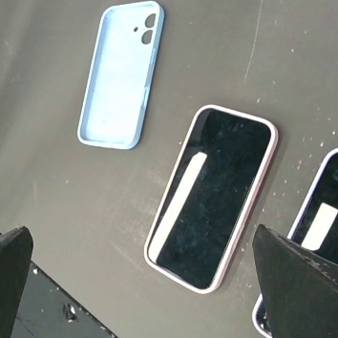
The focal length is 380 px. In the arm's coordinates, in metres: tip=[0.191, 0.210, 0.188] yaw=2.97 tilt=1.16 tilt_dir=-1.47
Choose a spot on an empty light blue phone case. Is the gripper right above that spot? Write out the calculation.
Empty light blue phone case: at (121, 74)
Spot straight below the gripper: (259, 249)
Error right in the picture ≈ -0.130 m
Error up in the picture ≈ 0.181 m
Picture right, in the arm's axes = (cos(yaw), sin(yaw)) = (cos(2.97), sin(2.97)) = (-0.985, 0.171)
Picture up, in the arm's axes = (-sin(yaw), cos(yaw)) = (-0.171, -0.985)
Move = error right × picture right + error up × picture up = -0.130 × (-0.985, 0.171) + 0.181 × (-0.171, -0.985) = (0.097, -0.201) m
New position = tip + move = (0.191, 0.210) + (0.097, -0.201) = (0.288, 0.009) m
Distance to move = √(0.097² + (-0.201)²) = 0.223 m
Lined up (within 0.02 m)? 0.223 ≥ 0.02, so no
